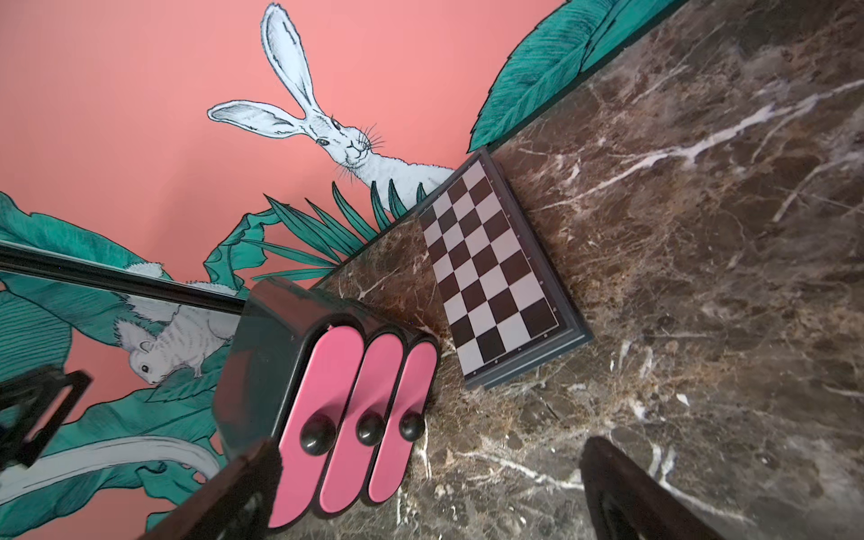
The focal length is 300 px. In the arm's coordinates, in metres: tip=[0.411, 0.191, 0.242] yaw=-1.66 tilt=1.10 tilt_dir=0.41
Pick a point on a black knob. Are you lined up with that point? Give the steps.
Black knob: at (317, 434)
Going straight down, the gripper lands at: (623, 439)
Offset right in the picture ≈ -0.203 m
Offset up in the picture ≈ 0.001 m
Picture right, in the arm's axes = (cos(yaw), sin(yaw)) = (cos(-1.66), sin(-1.66)) = (-0.089, -0.996)
Picture up, in the arm's axes = (-sin(yaw), cos(yaw)) = (0.996, -0.089)
Move = offset right × picture right + offset up × picture up = -0.203 × (-0.089, -0.996) + 0.001 × (0.996, -0.089) = (0.019, 0.202) m
New position = tip + move = (0.411, 0.191) + (0.019, 0.202) = (0.430, 0.393) m
Length of the move = √(0.019² + 0.202²) = 0.203 m
Lined up (within 0.02 m)? 0.203 ≥ 0.02, so no
